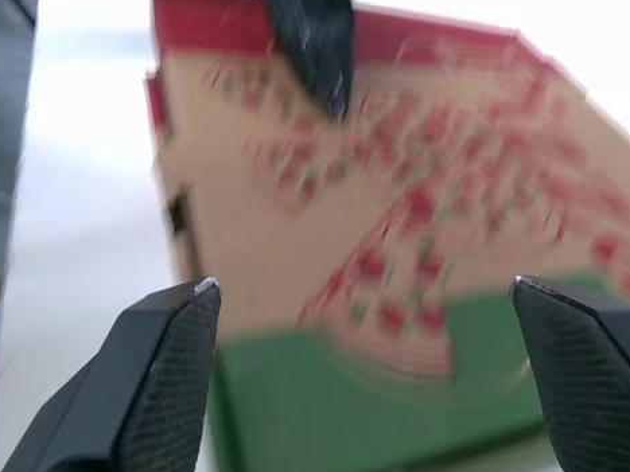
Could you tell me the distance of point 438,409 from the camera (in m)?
0.141

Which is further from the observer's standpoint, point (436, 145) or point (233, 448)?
point (436, 145)

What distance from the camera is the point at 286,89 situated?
8.19 inches

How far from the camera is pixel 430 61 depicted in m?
0.257

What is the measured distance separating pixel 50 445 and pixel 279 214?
0.390ft

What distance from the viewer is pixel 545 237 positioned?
197 mm

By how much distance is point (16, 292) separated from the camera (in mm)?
260

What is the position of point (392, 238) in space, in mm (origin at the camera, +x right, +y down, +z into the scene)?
(26, 1, 176)

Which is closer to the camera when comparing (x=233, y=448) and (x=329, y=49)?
(x=233, y=448)

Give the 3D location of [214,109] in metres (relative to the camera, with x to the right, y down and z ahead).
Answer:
(-0.037, -0.047, 0.196)

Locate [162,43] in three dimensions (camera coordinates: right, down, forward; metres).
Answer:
(-0.060, -0.076, 0.210)

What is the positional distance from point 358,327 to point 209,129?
9.0 cm

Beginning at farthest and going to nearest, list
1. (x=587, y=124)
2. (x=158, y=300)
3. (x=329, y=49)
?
(x=587, y=124)
(x=329, y=49)
(x=158, y=300)

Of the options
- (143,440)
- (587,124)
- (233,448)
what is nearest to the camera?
(143,440)

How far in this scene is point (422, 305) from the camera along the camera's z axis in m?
0.162

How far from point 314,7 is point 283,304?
0.389ft

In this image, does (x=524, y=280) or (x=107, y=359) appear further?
(x=524, y=280)

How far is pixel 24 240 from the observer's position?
0.279 m

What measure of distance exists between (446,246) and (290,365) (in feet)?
0.236

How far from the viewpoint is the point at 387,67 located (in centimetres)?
24.0

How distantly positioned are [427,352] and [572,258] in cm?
7.9

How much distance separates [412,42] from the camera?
263 mm

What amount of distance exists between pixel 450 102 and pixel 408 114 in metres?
0.030
